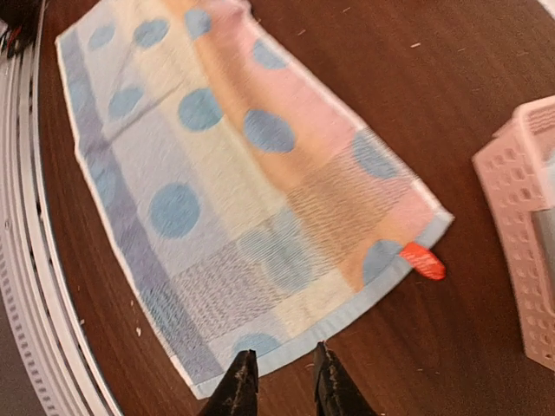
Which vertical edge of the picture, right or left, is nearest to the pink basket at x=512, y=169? right
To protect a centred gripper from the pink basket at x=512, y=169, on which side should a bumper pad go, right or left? right
